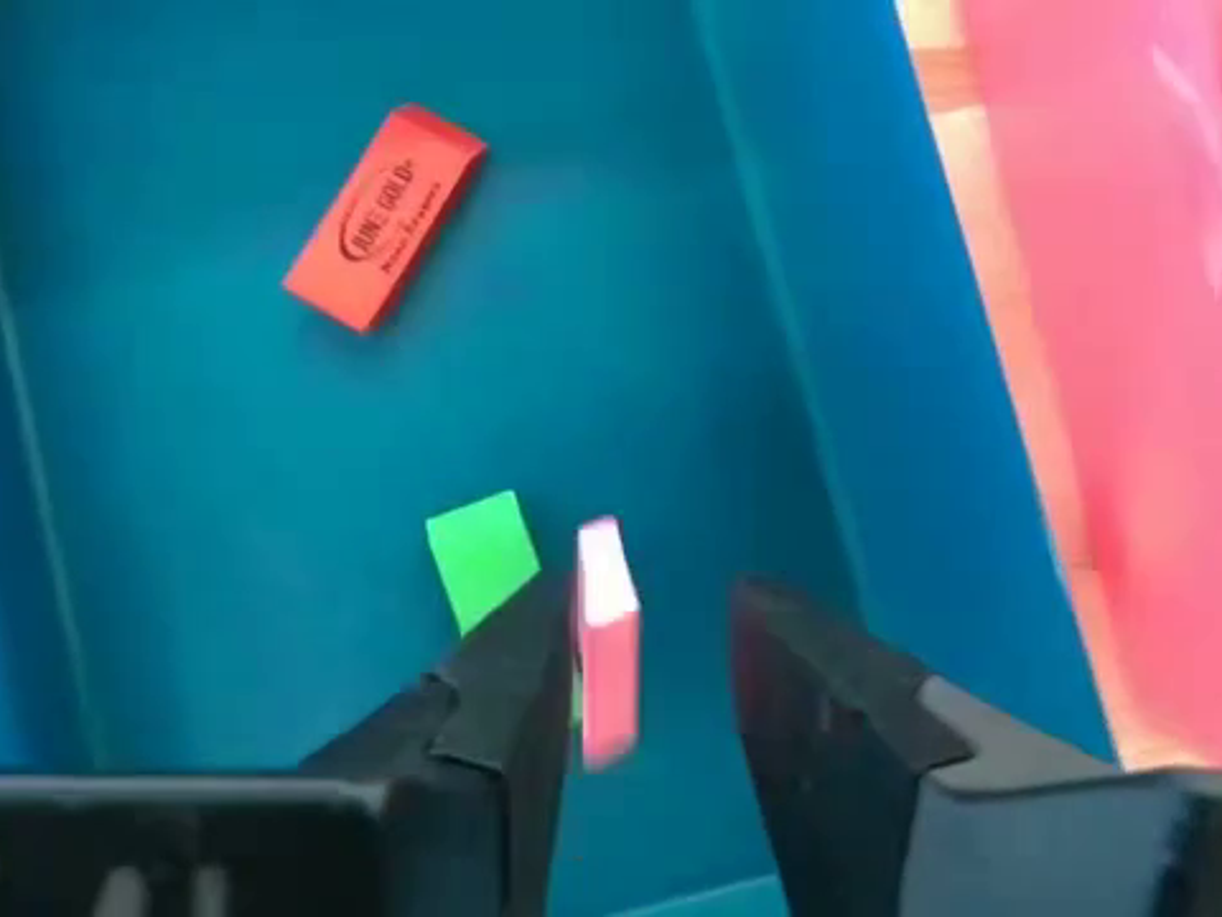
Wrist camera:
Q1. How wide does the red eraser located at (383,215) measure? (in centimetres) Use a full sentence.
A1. Side to side, the width of the red eraser located at (383,215) is about 2.2 centimetres.

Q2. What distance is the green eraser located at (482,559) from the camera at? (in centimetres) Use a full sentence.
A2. In this image, the depth of the green eraser located at (482,559) is roughly 17.2 centimetres.

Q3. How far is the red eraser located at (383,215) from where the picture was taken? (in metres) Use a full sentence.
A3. From the viewpoint of this photo, the red eraser located at (383,215) is 0.172 metres away.

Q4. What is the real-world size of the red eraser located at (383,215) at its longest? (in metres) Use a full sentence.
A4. The object referred to as the red eraser located at (383,215) is roughly 0.048 metres long.

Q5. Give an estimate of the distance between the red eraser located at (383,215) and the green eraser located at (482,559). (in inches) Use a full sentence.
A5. The 3D distance between the red eraser located at (383,215) and the green eraser located at (482,559) comes to 2.9 inches.

